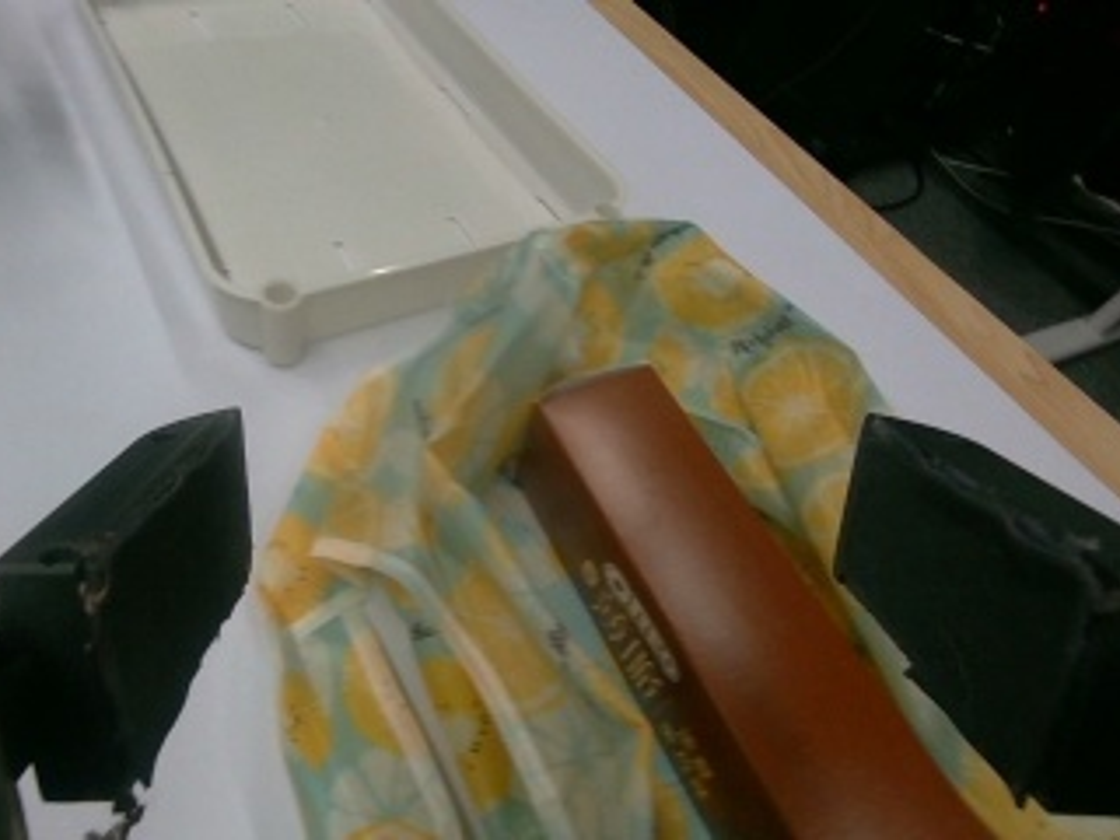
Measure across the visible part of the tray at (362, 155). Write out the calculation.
Real span ≈ 19.6 cm
Edges: (174, 191), (492, 54)
Span in pixels = √((492 − 174)² + (191 − 54)²) = 346 px
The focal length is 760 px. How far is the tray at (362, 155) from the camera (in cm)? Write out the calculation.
Depth = focal length × real span / span in pixels = 760 × 19.6 / 346 = 43.1 cm
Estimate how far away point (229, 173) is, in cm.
39.2
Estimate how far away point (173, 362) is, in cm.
31.7
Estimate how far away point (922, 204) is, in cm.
168.5
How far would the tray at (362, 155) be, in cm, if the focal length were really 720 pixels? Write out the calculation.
Depth = focal length × real span / span in pixels = 720 × 19.6 / 346 = 40.8 cm
